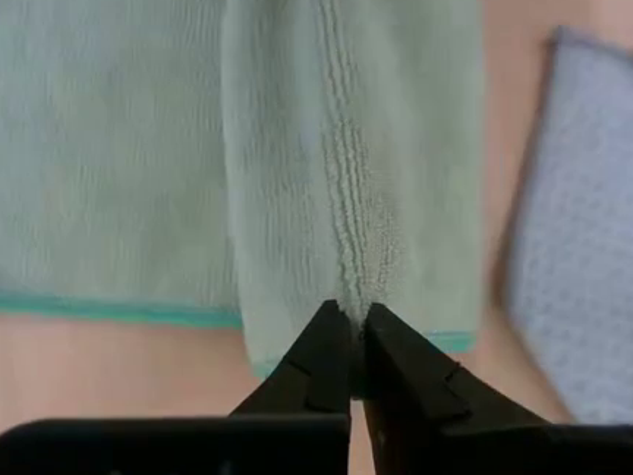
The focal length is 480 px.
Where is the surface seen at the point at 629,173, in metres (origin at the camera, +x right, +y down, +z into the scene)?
(0.118, -0.024, 0.178)

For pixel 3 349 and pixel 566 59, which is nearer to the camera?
pixel 3 349

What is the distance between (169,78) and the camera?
6.58 inches

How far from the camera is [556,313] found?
0.165 metres

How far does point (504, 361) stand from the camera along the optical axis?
17.2 centimetres

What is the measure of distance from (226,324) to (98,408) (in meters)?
0.050

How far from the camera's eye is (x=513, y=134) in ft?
0.587

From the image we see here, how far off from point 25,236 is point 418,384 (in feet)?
0.481

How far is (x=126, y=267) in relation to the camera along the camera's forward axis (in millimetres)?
161

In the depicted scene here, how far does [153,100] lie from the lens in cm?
16.6

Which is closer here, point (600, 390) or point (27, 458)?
point (27, 458)

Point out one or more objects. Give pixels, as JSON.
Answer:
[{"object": "green towel", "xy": [342, 154]}]

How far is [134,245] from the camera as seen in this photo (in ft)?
0.529

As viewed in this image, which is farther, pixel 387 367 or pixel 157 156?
pixel 157 156

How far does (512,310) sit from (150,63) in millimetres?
154

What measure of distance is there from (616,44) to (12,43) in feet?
0.728

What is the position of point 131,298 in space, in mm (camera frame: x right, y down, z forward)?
(-63, 21, 160)

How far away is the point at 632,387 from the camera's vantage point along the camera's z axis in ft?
0.524
